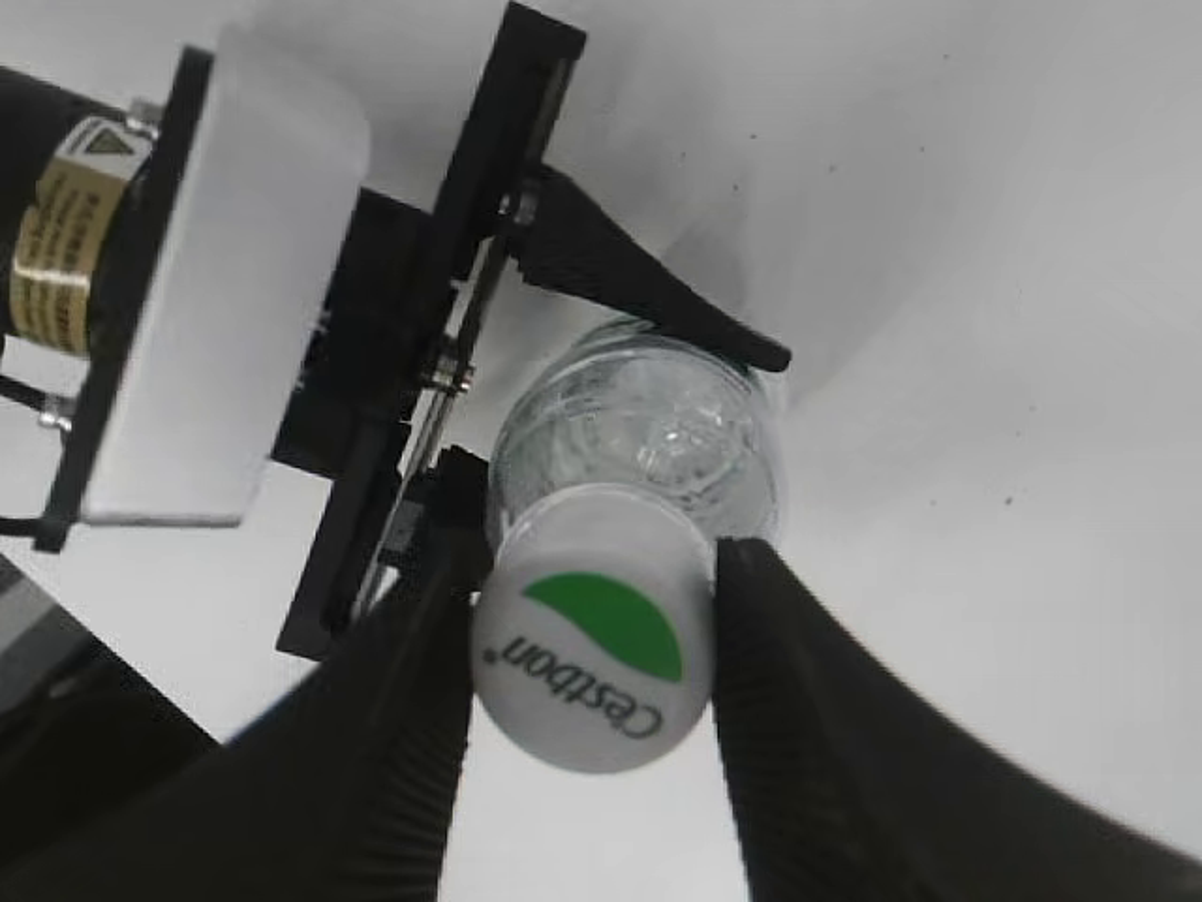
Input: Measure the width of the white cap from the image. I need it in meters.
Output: 0.029 m.
